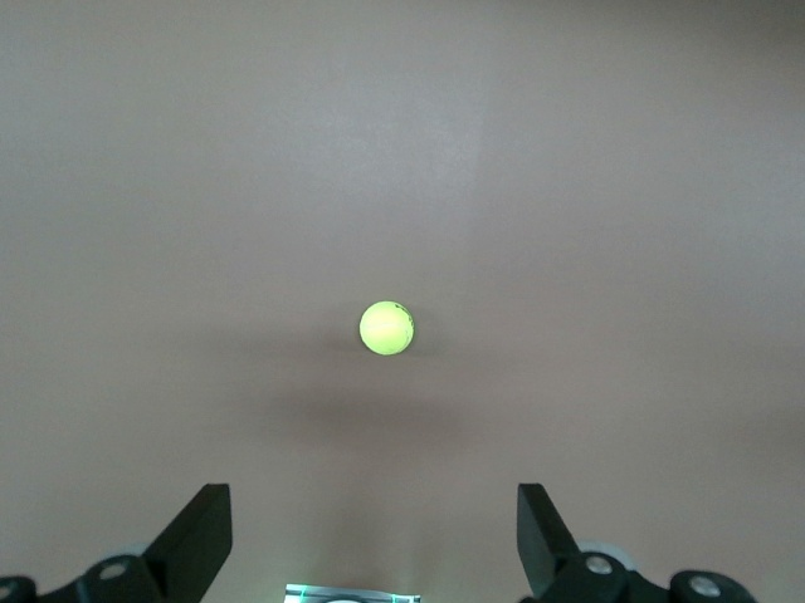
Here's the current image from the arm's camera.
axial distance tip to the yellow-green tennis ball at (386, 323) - 0.421 metres
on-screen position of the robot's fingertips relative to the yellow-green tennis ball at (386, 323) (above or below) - below
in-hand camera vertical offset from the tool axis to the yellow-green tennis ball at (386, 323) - up by 0.006 metres
